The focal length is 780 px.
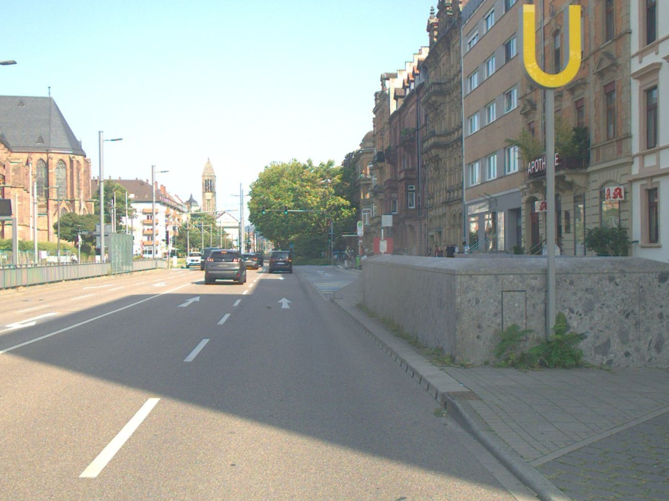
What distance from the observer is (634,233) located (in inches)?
1183

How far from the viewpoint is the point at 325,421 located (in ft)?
24.0

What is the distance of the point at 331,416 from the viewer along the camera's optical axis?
746cm

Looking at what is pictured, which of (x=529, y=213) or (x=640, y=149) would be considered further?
(x=529, y=213)

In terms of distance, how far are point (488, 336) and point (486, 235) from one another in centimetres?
4188

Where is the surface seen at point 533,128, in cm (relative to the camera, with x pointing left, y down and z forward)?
(-1025, -600, 4053)

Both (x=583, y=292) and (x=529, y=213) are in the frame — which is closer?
(x=583, y=292)

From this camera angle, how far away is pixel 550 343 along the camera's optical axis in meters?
10.2

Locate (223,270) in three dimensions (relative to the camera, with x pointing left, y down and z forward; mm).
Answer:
(5127, 859, 35873)

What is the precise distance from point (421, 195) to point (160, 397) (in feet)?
214

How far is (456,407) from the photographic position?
7.74 metres

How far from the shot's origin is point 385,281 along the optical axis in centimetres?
1718

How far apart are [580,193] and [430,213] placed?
33491mm

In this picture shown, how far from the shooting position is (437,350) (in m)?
11.4

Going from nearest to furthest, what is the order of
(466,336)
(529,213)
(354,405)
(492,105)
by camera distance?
(354,405), (466,336), (529,213), (492,105)

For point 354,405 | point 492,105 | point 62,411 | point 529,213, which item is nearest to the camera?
point 62,411

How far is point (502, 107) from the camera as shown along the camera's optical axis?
46.7 meters

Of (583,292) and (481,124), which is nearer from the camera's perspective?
(583,292)

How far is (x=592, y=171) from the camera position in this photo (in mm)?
33278

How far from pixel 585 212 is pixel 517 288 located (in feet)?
84.7

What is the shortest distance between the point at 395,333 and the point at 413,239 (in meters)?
63.1

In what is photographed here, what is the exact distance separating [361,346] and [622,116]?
70.0ft

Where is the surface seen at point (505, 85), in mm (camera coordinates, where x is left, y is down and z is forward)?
(-10015, -9206, 46083)
